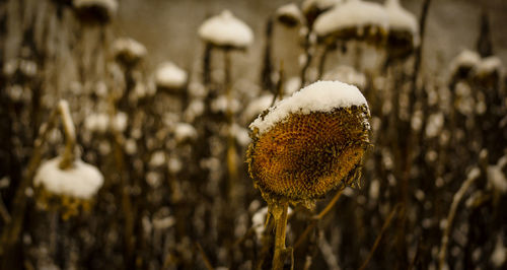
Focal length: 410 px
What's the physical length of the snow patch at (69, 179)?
About 4.9 in.
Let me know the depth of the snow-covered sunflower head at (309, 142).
About 17.6 in.
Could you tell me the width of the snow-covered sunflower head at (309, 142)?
About 6.0 in.
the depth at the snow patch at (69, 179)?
About 30.2 in.
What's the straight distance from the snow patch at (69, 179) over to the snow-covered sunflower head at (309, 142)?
About 20.6 in.
